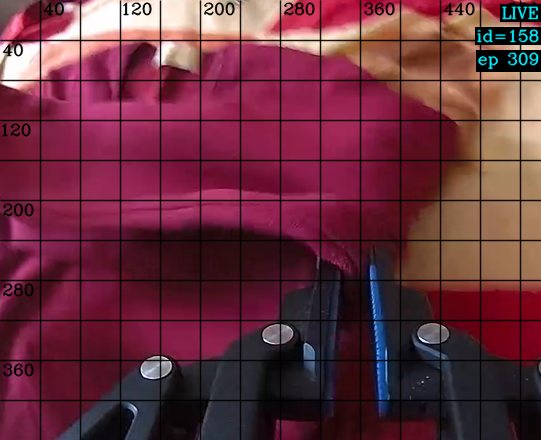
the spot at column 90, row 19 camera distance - 422 millimetres
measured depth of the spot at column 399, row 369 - 72 millimetres
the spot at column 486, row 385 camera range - 60 millimetres
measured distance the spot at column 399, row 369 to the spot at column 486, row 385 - 18 millimetres
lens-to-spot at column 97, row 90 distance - 311 millimetres
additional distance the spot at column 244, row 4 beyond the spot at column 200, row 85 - 85 millimetres
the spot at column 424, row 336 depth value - 75 millimetres
